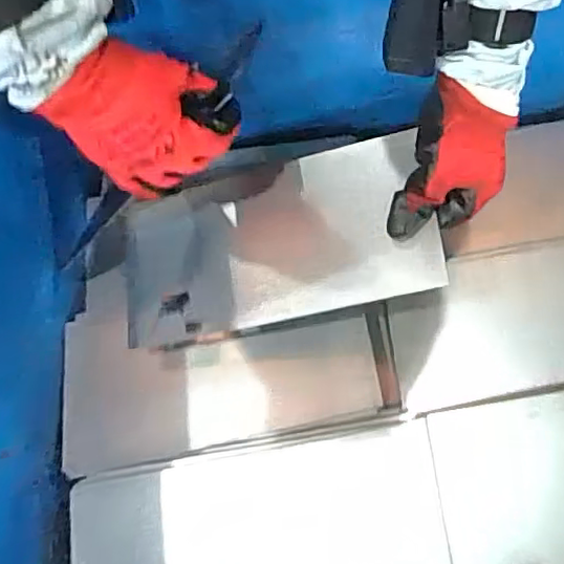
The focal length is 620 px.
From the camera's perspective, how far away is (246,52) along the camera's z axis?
502 millimetres

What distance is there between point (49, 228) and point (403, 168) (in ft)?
1.048

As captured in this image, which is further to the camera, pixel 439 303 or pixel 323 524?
pixel 439 303

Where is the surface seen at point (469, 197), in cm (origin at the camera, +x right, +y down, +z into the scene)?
(12.9, -5.8, 40.9)

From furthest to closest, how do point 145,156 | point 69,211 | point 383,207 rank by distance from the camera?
point 69,211, point 383,207, point 145,156

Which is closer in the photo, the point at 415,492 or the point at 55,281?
the point at 415,492

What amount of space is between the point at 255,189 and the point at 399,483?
249 mm

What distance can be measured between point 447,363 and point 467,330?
34 mm

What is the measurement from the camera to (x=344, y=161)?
1.522ft

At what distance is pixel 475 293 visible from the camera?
56.2cm

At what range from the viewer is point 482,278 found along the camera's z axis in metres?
0.566

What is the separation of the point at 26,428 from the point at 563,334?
0.445 meters

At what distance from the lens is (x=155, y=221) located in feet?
1.722

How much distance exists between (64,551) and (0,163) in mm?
308

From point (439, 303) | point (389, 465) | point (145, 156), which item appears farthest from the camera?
point (439, 303)

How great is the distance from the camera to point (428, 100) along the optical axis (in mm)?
410

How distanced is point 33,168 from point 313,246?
0.861 feet

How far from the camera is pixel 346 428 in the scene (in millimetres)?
513

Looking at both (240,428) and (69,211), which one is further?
(69,211)

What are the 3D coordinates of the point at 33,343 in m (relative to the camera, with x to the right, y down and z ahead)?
(-0.190, 0.043, 0.542)

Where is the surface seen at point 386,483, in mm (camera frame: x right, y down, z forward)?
(82, 149, 491)

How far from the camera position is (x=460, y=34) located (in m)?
0.337

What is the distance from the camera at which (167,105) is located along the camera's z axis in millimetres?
380
